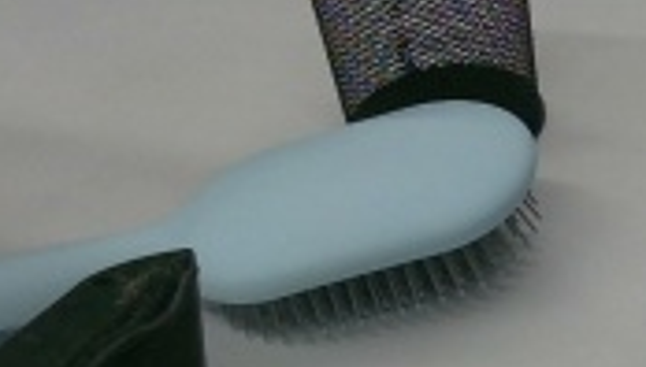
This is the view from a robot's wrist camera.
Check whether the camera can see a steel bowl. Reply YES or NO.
NO

